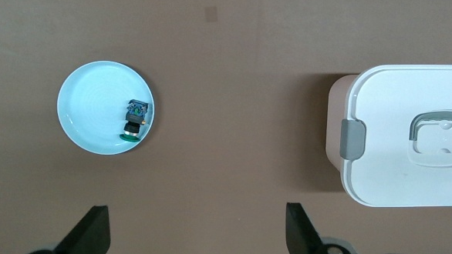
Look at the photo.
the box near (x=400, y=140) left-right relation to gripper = right
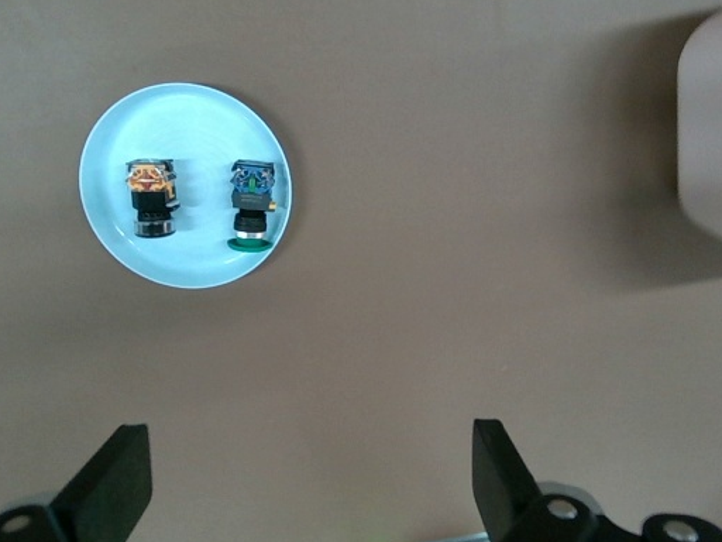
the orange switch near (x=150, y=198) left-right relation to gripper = left
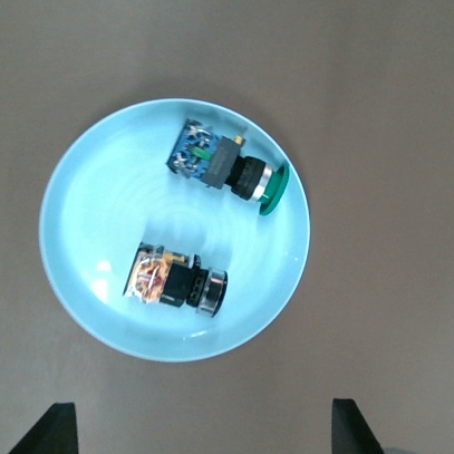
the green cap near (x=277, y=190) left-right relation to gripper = right
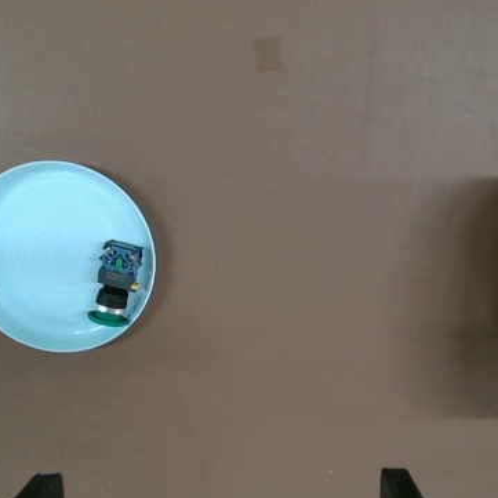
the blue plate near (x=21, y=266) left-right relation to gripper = left
